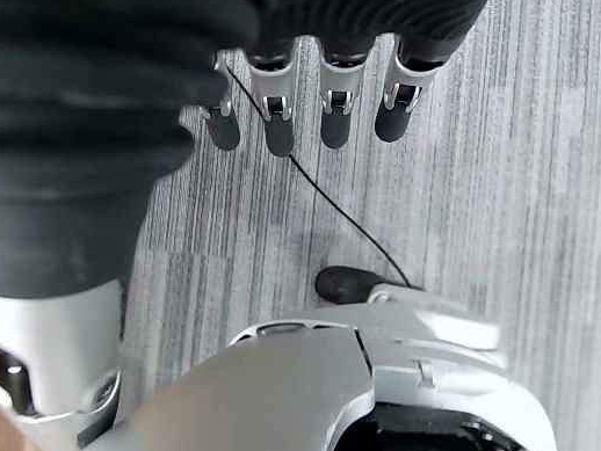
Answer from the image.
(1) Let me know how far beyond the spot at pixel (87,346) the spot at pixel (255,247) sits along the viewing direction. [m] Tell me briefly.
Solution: Roughly 0.542 metres.
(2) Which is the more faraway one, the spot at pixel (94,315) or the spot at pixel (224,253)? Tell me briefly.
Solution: My answer is the spot at pixel (224,253).
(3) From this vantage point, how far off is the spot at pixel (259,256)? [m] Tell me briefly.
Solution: 0.614 metres from the camera.
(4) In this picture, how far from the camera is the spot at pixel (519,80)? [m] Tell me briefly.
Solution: Looks like 0.594 metres.
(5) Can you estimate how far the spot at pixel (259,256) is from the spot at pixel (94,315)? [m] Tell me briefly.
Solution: Close to 0.546 metres.
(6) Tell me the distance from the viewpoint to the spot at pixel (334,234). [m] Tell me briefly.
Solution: Its depth is about 0.608 metres.
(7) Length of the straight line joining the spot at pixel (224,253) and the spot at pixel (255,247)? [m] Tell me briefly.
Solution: ~0.055 metres
